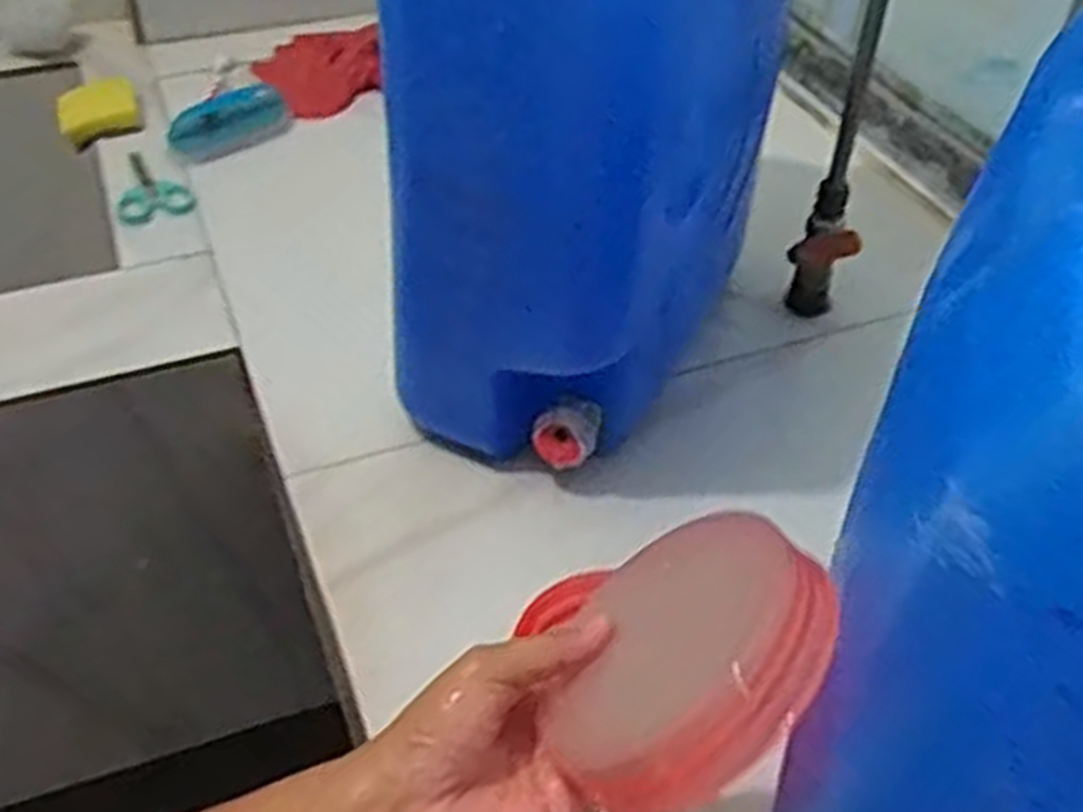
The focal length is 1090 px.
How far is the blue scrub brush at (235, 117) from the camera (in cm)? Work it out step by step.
Opposite edges: (167, 142), (285, 103)
True size across the line of sight ~ 11.8 cm
Apparent size = sqrt((285 - 167)**2 + (142 - 103)**2) = 124 px
Distance = focal length * true size / apparent size = 1090 * 11.8 / 124 = 103.7 cm
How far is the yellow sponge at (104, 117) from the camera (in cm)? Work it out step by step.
Opposite edges: (57, 124), (138, 96)
True size across the line of sight ~ 8.5 cm
Apparent size = sqrt((138 - 57)**2 + (124 - 96)**2) = 86 px
Distance = focal length * true size / apparent size = 1090 * 8.5 / 86 = 107.7 cm
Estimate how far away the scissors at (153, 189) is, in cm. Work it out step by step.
Opposite edges: (117, 202), (195, 202)
True size across the line of sight ~ 7.2 cm
Apparent size = 195 - 117 = 78 px
Distance = focal length * true size / apparent size = 1090 * 7.2 / 78 = 100.6 cm
